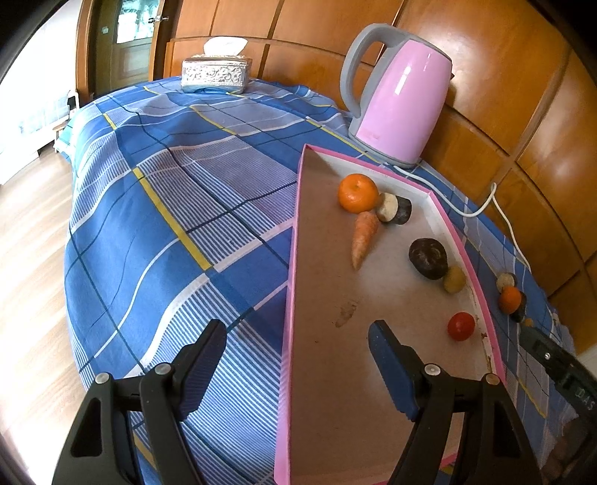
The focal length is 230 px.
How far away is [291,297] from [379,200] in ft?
0.521

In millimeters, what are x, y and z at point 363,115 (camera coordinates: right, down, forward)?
(108, -235, 309)

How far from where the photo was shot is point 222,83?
39.9 cm

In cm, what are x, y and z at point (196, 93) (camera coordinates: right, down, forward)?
(-23.8, -39.4, 39.9)

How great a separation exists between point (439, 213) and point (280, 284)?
0.717ft

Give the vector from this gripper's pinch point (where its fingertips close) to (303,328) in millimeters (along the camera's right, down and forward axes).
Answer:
(4, 7, 3)

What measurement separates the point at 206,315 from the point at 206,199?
0.337 feet

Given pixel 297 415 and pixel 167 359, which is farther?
pixel 167 359

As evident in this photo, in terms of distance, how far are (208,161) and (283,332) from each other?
0.638 feet

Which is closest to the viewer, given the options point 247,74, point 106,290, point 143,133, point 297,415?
point 297,415

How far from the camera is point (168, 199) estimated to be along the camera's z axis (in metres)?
0.168

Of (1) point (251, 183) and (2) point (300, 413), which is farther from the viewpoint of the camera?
(1) point (251, 183)

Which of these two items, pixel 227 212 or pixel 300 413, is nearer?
pixel 300 413

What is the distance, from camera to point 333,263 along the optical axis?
0.171m

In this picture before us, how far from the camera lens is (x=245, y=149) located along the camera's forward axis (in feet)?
0.837

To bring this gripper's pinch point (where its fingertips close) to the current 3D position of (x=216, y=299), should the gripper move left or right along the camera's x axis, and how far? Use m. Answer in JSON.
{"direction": "left", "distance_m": 0.048}

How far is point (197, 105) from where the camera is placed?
33.3cm

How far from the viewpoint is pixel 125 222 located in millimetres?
154

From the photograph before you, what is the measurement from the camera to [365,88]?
28.4 centimetres

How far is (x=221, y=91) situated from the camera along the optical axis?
0.419 meters

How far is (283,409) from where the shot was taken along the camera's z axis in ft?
0.285

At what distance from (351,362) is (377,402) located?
0.032 metres

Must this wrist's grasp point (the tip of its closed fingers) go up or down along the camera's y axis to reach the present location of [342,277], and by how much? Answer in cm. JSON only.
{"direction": "up", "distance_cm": 2.2}

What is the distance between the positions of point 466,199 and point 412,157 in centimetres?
18.0

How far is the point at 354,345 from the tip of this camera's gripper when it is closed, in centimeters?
4.2

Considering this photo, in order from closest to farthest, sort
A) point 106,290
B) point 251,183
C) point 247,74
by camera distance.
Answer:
point 106,290 < point 251,183 < point 247,74

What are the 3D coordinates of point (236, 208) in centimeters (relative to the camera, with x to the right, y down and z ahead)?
(-5.0, -4.2, 18.3)
